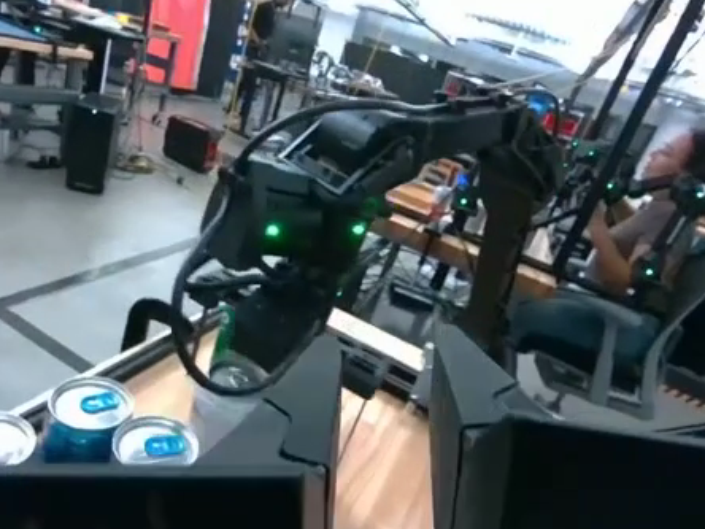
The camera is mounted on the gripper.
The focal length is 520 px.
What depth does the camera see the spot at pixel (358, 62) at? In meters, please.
5.26 m
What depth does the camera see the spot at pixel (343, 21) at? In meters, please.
5.14 m
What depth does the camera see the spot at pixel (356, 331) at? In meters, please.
0.90 m
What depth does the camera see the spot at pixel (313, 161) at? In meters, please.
0.38 m
